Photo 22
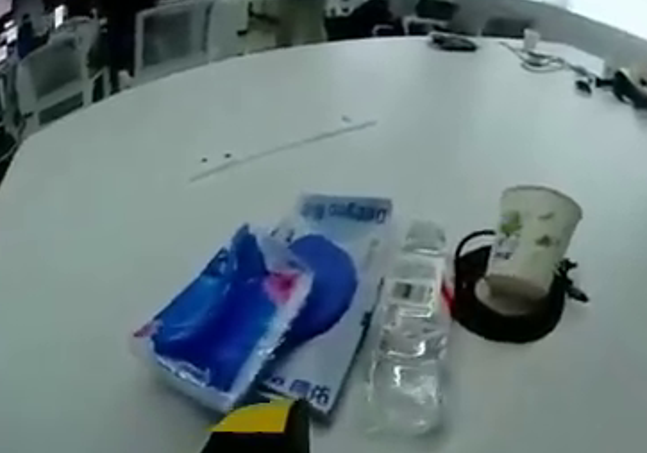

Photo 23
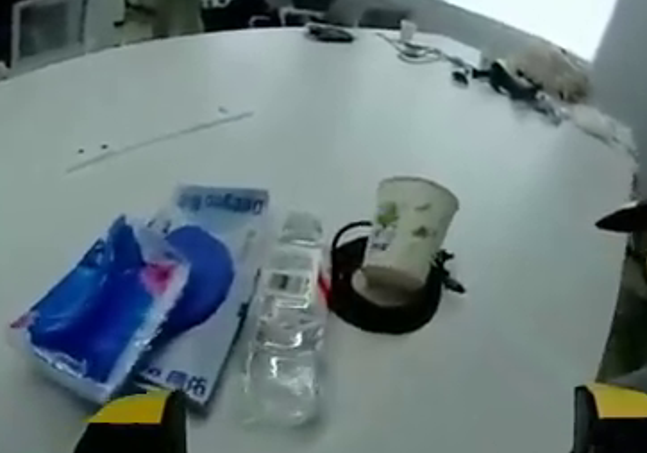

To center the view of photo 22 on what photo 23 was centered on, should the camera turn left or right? Right
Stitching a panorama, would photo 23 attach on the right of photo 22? Yes
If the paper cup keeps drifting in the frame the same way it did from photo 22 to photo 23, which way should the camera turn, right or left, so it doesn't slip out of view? Left
